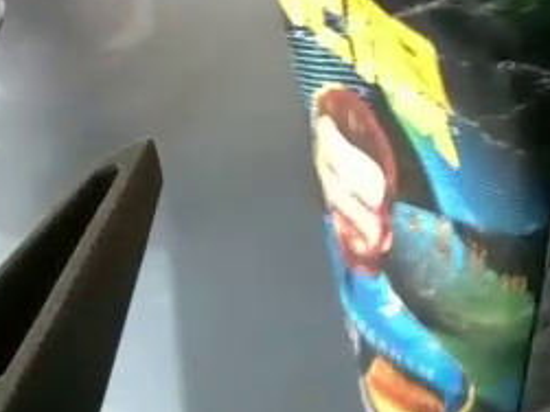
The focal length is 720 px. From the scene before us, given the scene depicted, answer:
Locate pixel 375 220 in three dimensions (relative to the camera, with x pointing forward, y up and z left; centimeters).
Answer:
(11.9, -0.2, -1.7)

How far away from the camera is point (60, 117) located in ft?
1.006

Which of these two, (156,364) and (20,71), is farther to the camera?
(20,71)

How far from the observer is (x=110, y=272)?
0.350ft

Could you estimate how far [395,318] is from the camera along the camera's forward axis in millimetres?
133

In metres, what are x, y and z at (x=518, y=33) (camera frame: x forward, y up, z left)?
(0.068, 0.017, -0.024)

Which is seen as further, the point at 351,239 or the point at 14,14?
the point at 14,14

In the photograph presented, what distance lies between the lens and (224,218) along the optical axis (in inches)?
9.97

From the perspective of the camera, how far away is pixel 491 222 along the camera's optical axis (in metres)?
0.092

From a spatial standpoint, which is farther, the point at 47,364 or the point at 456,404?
the point at 456,404

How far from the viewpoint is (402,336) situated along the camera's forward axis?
0.135 metres

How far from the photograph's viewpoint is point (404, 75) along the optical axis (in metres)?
0.085

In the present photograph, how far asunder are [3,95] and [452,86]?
0.281 meters

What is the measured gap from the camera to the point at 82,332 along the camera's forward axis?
97 mm

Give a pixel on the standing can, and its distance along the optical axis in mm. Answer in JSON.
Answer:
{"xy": [461, 123], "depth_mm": 83}

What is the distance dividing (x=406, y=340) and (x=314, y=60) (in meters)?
0.058

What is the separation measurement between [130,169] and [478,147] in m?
0.056
